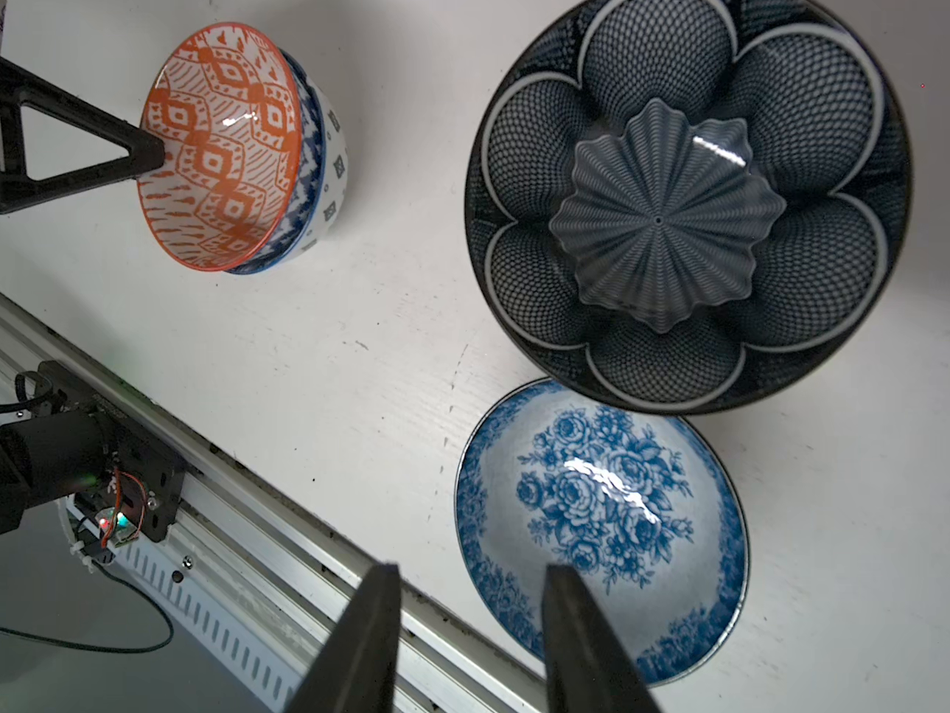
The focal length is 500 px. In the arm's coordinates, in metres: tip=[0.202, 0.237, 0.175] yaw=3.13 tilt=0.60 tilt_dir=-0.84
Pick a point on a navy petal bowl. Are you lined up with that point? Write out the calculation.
Navy petal bowl: pixel (687, 192)
Going straight down, the gripper lands at: (598, 416)
Gap right in the image ≈ 0.036 m
Gap up in the image ≈ 0.087 m
Image right, in the arm's axes = (cos(yaw), sin(yaw)) = (cos(3.13), sin(3.13)) = (-1.000, 0.012)
Image up, in the arm's axes = (-sin(yaw), cos(yaw)) = (-0.012, -1.000)
Move = gap right · image right + gap up · image up = 0.036 · (-1.000, 0.012) + 0.087 · (-0.012, -1.000) = (-0.037, -0.087) m
Goal = tip + move = (0.202, 0.237) + (-0.037, -0.087) = (0.165, 0.150) m
Distance to move = √((-0.037)² + (-0.087)²) = 0.095 m
Lined up (within 0.02 m)? 0.095 ≥ 0.02, so no
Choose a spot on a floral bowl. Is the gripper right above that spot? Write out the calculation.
Floral bowl: pixel (599, 529)
Going straight down, the gripper lands at: (598, 416)
Gap right in the image ≈ 0.001 m
Gap up in the image ≈ -0.053 m
Image right, in the arm's axes = (cos(yaw), sin(yaw)) = (cos(3.13), sin(3.13)) = (-1.000, 0.012)
Image up, in the arm's axes = (-sin(yaw), cos(yaw)) = (-0.012, -1.000)
Move = gap right · image right + gap up · image up = 0.001 · (-1.000, 0.012) + (-0.053) · (-0.012, -1.000) = (0.000, 0.053) m
Goal = tip + move = (0.202, 0.237) + (0.000, 0.053) = (0.202, 0.290) m
Distance to move = √(0.000² + 0.053²) = 0.053 m
Lined up (within 0.02 m)? 0.053 ≥ 0.02, so no
